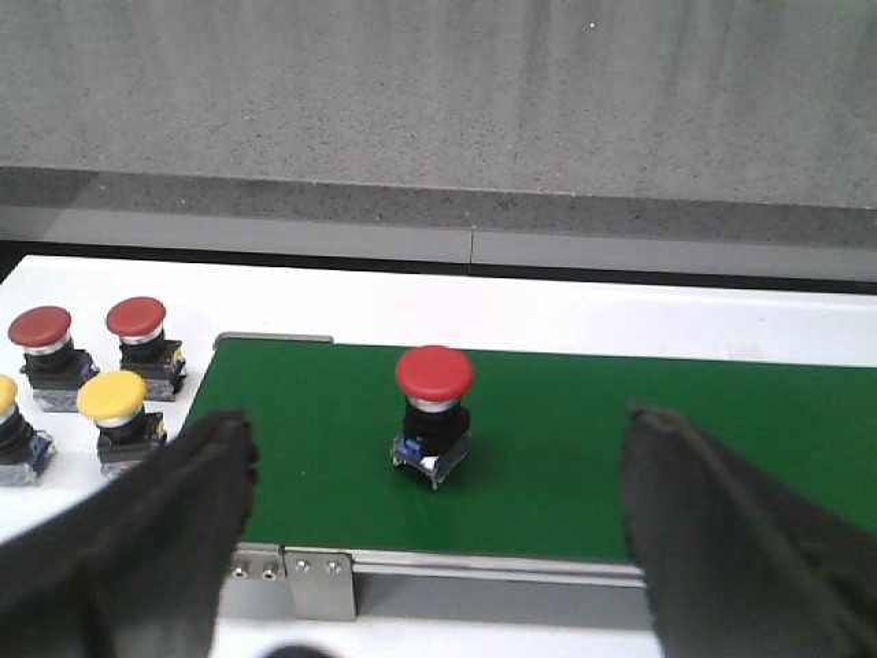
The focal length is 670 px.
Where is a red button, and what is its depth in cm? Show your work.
Pixel: (433, 373)
Endpoints: (396, 373), (473, 373)
Size in the image = 473 - 396 = 77 px
Real size ~ 3.9 cm
Depth = focal length * real size / size in the image = 670 * 3.9 / 77 = 33.9 cm
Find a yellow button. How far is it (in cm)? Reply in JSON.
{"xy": [114, 394], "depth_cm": 40.2}
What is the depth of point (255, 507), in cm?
35.5
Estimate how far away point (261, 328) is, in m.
0.558
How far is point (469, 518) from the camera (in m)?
0.352
